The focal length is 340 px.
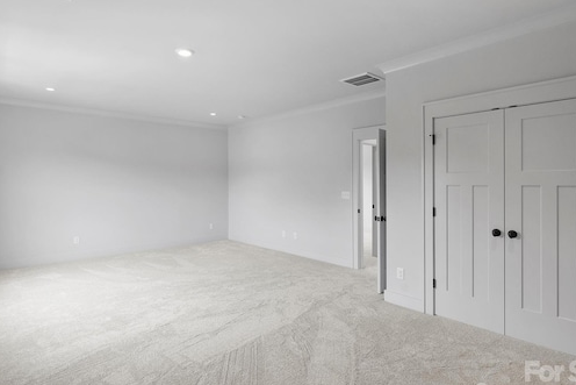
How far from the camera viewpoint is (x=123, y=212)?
632 cm

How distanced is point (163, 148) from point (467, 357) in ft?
19.9

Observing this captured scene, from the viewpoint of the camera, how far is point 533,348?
2.93 m

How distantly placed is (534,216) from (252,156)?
5.24 m

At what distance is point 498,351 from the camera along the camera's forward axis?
2.87 m

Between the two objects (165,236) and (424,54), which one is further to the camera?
(165,236)

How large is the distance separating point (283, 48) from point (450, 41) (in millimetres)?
1564

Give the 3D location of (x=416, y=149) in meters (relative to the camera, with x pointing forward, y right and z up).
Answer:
(3.67, 1.34, 0.46)

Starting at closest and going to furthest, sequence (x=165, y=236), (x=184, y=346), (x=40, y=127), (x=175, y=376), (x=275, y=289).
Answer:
(x=175, y=376) < (x=184, y=346) < (x=275, y=289) < (x=40, y=127) < (x=165, y=236)

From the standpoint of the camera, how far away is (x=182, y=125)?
7113 mm

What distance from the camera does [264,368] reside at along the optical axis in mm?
2556

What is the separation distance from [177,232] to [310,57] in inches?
192

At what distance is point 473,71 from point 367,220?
591 centimetres

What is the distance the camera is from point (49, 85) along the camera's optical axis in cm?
443

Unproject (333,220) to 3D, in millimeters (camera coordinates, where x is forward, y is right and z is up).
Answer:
(5822, 757, -464)

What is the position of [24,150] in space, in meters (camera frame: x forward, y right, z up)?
(5.25, -4.20, 0.67)

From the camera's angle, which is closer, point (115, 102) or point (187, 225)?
point (115, 102)

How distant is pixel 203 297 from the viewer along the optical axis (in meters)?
4.06

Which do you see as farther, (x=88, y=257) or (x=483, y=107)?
(x=88, y=257)

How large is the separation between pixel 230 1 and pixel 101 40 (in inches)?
56.6

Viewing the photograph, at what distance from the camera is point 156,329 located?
315cm

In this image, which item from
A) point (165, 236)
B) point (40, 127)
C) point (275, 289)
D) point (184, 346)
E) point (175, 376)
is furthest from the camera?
point (165, 236)

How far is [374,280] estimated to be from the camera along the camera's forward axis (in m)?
4.85
